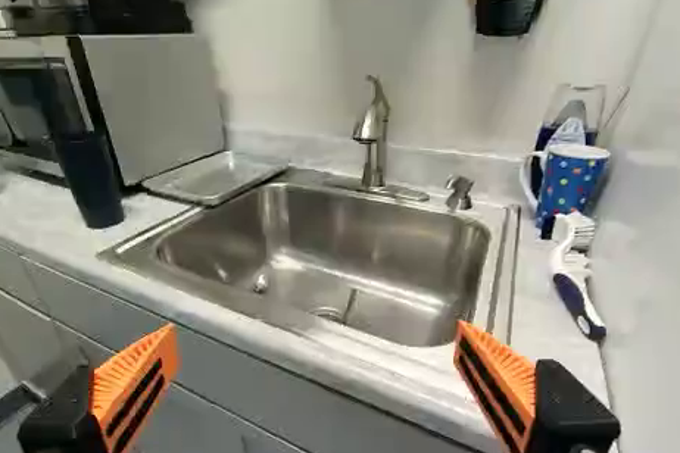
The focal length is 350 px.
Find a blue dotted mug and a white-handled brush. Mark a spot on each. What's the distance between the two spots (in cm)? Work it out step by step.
Blue dotted mug: at (573, 168), depth: about 55.2 cm
White-handled brush: at (570, 261), depth: about 52.7 cm
Offset in the image plane: about 14.9 cm
Depth offset = 55.2 - 52.7 = 2.5 cm
Distance = sqrt(offset in the image plane^2 + depth offset^2) = sqrt(14.9^2 + 2.5^2) = 15.1 cm
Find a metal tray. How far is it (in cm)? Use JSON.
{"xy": [209, 180], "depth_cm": 87.1}
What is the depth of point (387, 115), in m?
0.784
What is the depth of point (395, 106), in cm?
80.4
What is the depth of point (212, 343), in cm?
46.6
